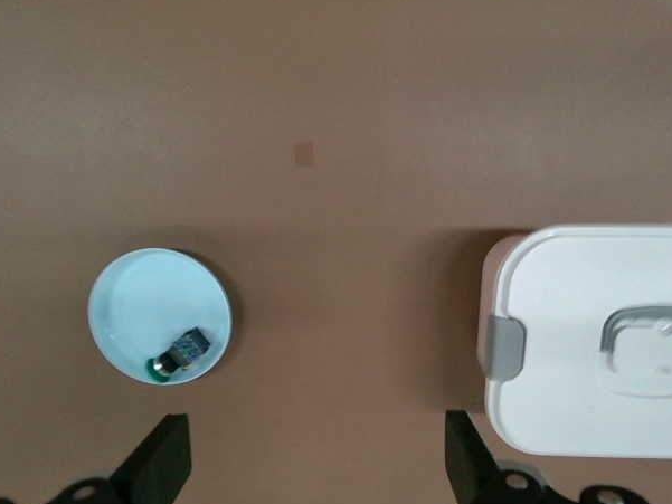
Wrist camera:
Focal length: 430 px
How far is the surface at [197, 72] from where the picture was taken?
Answer: 21.0 inches.
the depth at the surface at [188, 28]?
Answer: 20.7 inches.
what depth is the surface at [443, 284] at
Answer: 22.2 inches.
Find the depth of the surface at [174, 7].
Answer: 20.5 inches.
What distance separates the surface at [290, 22] from the camera?
Answer: 20.5 inches.
Is the surface at [633, 199] or is the surface at [585, 425] the farther one from the camera?
Answer: The surface at [633, 199].
